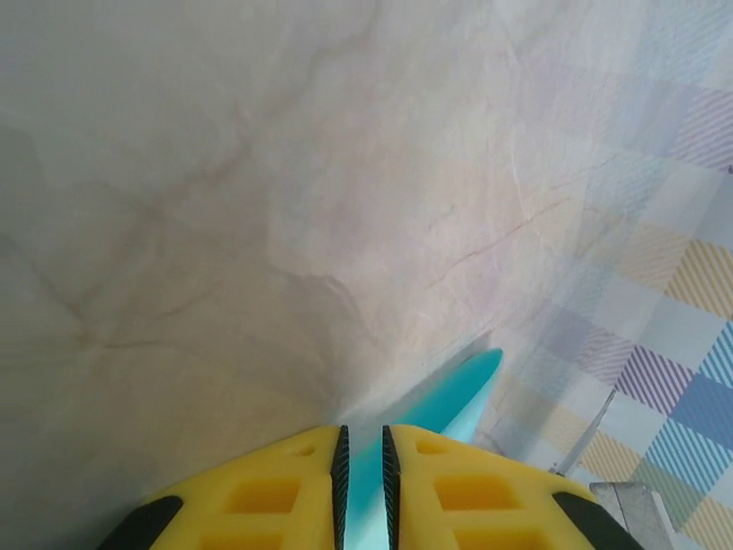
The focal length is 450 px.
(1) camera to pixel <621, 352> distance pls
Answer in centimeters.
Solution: 47 cm from the camera.
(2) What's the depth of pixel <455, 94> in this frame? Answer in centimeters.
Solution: I'd estimate 7 cm.
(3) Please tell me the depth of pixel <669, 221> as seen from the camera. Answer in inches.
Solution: Estimated at 12 in.
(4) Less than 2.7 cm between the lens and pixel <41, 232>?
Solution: no
